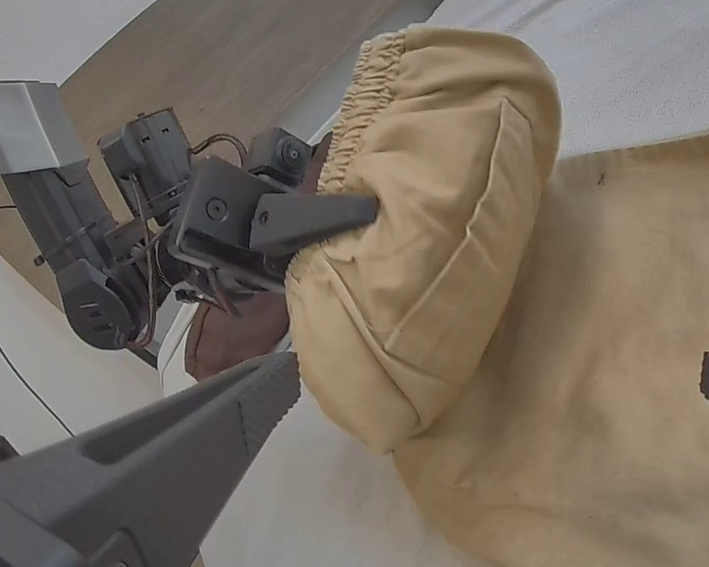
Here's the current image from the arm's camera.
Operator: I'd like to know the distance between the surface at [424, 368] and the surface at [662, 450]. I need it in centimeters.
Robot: Approximately 11.1 cm
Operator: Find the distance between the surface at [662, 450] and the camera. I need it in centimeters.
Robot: Approximately 16.2 cm
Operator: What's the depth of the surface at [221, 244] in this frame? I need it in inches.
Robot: Approximately 8.7 in
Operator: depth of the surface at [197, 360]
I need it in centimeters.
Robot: Approximately 65.0 cm
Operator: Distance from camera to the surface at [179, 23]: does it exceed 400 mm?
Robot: Yes
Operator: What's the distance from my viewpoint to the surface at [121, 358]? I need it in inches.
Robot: Approximately 37.5 in
